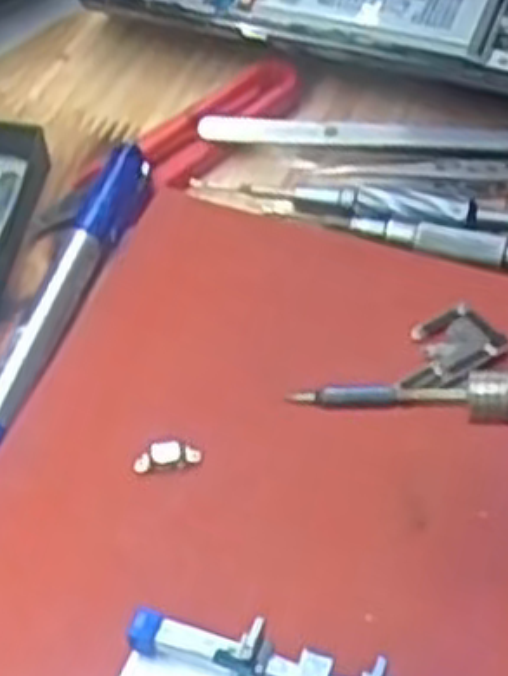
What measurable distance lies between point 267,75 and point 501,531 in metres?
0.176

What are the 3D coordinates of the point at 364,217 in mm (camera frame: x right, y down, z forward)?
(33, -35, 362)

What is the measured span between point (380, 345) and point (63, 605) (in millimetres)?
109

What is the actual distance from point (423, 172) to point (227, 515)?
5.20 inches

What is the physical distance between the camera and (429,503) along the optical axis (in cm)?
29.7

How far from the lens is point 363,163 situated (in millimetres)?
372

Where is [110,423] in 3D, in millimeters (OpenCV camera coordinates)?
(-37, 22, 319)

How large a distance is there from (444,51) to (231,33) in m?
0.068

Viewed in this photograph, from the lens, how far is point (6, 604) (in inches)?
11.25

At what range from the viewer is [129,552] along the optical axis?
290 mm

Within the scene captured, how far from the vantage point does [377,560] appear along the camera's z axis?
28.8cm

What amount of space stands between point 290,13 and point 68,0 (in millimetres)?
78

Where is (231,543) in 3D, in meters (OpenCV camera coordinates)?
(-0.005, 0.049, 0.292)

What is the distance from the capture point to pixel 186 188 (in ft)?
1.234

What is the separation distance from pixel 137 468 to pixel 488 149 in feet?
0.505

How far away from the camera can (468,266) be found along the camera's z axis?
13.71 inches

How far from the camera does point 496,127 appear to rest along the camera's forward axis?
388 mm

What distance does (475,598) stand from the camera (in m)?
0.281
